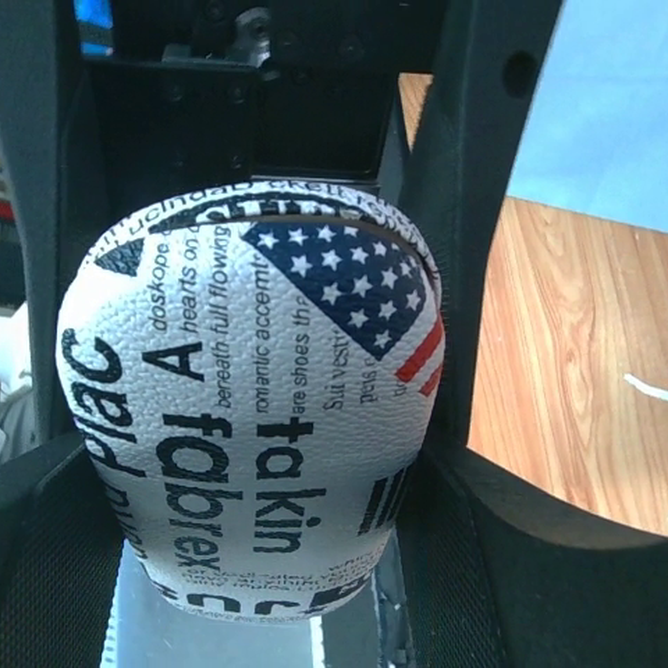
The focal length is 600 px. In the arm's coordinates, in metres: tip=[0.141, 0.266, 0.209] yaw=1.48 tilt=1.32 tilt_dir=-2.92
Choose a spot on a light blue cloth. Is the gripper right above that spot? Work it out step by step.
Light blue cloth: at (664, 70)
Where the gripper would land: (611, 458)
Gap right in the image ~ 0.054 m
Gap up in the image ~ 0.175 m
Image right, in the arm's axes = (cos(yaw), sin(yaw)) = (cos(1.48), sin(1.48)) = (0.091, 0.996)
Image up, in the arm's axes = (-sin(yaw), cos(yaw)) = (-0.996, 0.091)
Move = gap right * image right + gap up * image up = 0.054 * (0.091, 0.996) + 0.175 * (-0.996, 0.091) = (-0.169, 0.070) m
Target = tip + move = (0.141, 0.266) + (-0.169, 0.070) = (-0.028, 0.336) m
Length of the move = sqrt((-0.169)**2 + 0.070**2) = 0.183 m
Lined up (within 0.02 m)? 0.183 >= 0.02, so no
